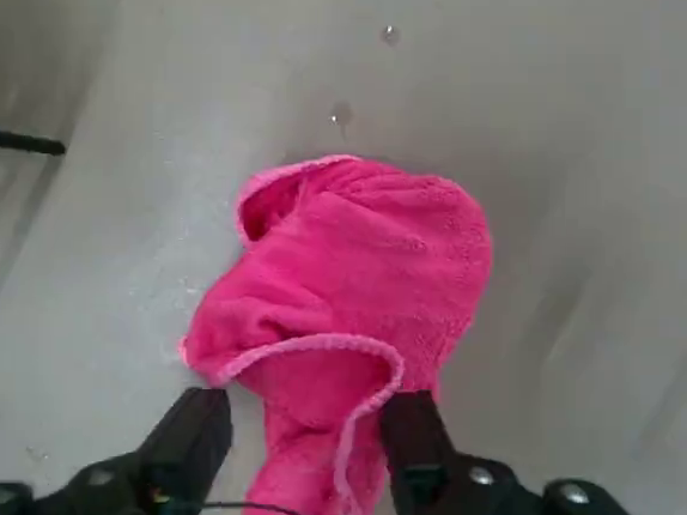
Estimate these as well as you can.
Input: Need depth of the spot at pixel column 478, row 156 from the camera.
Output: 19 centimeters
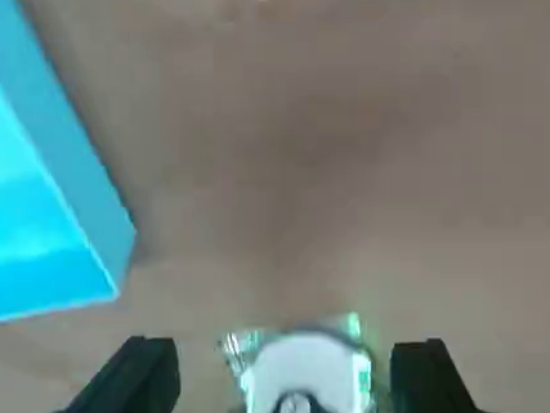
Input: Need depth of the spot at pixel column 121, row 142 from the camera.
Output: 55 centimeters
